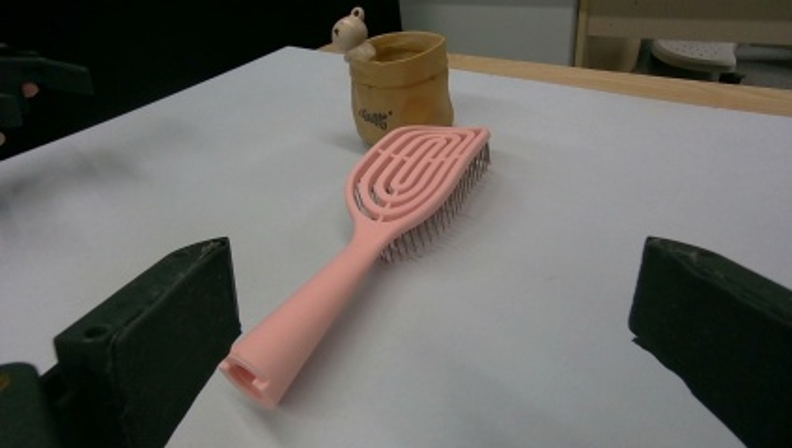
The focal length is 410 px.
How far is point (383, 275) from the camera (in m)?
0.231
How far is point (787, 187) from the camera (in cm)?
22.9
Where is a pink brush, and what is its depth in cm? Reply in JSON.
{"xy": [413, 176], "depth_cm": 24.5}
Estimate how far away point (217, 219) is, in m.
0.307
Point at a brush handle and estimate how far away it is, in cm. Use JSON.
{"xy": [271, 351], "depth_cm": 16.5}
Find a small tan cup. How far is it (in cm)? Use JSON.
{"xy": [400, 81], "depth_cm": 28.9}
